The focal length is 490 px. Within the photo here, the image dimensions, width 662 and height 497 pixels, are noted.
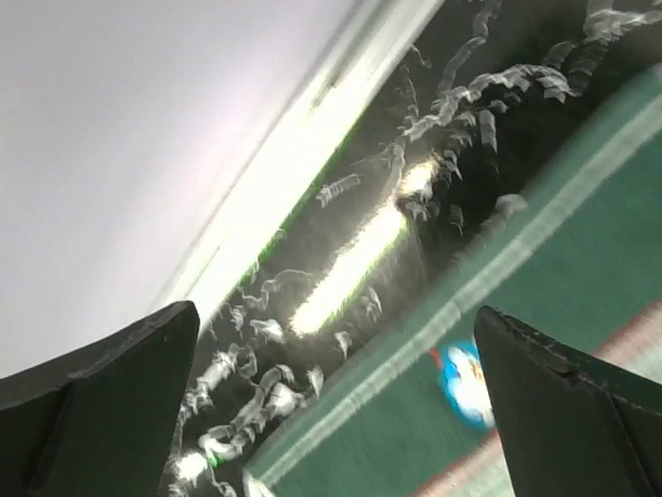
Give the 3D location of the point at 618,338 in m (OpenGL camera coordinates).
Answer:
(0.148, -0.047, -0.245)

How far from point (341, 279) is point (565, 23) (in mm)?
176

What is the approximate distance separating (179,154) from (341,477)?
0.227m

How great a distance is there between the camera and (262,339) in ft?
1.047

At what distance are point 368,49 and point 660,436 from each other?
24.0 cm

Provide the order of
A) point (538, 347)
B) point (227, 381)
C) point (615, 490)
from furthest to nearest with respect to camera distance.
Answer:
point (227, 381) → point (538, 347) → point (615, 490)

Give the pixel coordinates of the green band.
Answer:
(591, 228)

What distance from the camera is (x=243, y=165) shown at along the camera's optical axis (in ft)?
0.982

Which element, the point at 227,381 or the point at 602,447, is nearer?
the point at 602,447

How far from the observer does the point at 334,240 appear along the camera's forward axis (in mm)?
289

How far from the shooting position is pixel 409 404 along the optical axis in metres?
0.292

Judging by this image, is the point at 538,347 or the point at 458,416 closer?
the point at 538,347

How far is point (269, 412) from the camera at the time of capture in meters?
0.328

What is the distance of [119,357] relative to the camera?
99 mm

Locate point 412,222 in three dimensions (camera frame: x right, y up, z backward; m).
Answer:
(0.045, 0.015, -0.271)

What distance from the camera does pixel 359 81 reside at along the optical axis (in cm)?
26.7

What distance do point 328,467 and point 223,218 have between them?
17.8cm

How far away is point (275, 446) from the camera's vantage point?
1.089 ft
